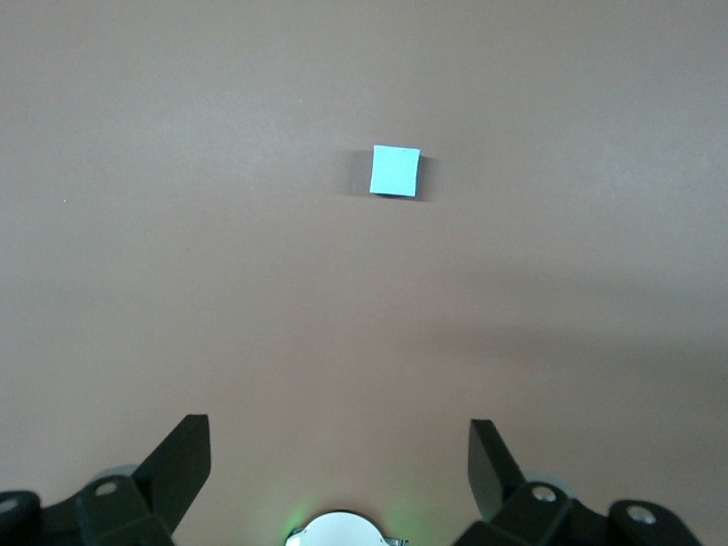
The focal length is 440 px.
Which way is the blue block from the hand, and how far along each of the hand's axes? 4.5cm to the right, then 17.0cm up, then 40.9cm forward
